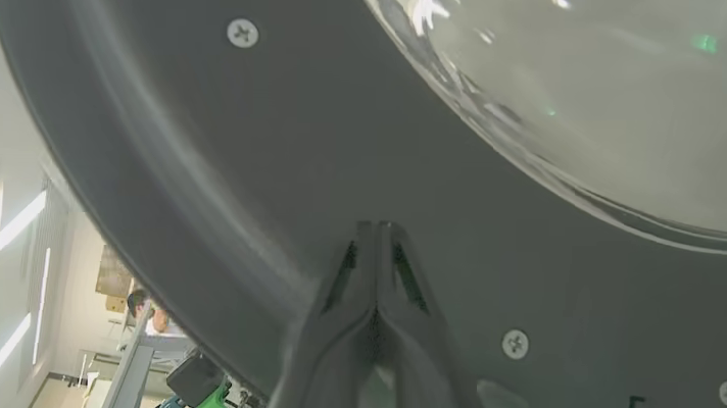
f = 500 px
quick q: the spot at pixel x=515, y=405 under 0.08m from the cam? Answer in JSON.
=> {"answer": false}
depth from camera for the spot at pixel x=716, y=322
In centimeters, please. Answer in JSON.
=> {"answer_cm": 15.1}
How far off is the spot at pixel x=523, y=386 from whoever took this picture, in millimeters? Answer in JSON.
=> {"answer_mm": 137}
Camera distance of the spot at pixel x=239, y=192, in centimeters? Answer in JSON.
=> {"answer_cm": 12.0}
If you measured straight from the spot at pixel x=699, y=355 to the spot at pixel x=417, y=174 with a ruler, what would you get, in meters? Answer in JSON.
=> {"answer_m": 0.097}
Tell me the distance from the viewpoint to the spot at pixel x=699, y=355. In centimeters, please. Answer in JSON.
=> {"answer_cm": 14.6}
